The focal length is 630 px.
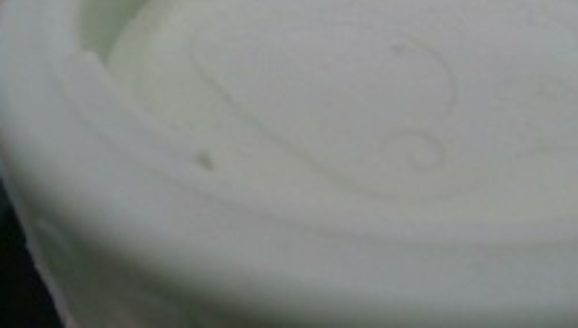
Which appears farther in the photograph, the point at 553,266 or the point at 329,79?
the point at 329,79

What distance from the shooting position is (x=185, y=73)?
0.089 meters

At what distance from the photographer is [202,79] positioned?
88 millimetres

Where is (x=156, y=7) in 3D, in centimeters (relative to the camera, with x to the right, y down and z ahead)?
(-2.1, -2.5, 9.8)

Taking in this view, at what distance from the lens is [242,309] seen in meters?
0.051

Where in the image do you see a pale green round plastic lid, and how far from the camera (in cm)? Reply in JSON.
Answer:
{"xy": [427, 142], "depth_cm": 8.1}

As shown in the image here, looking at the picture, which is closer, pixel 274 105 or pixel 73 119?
pixel 73 119

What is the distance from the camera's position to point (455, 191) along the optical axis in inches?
2.96

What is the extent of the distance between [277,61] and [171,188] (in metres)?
0.039

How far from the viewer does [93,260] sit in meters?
0.057

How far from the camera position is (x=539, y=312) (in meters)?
0.048

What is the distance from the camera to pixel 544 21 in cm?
9.7

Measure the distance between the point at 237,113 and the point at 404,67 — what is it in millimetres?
26

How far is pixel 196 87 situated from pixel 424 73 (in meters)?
0.033

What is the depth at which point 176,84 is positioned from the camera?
3.44 inches

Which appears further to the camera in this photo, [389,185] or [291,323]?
[389,185]

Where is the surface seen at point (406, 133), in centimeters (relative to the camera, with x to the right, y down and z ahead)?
(1.6, -0.4, 8.2)

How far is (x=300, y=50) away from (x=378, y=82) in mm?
13
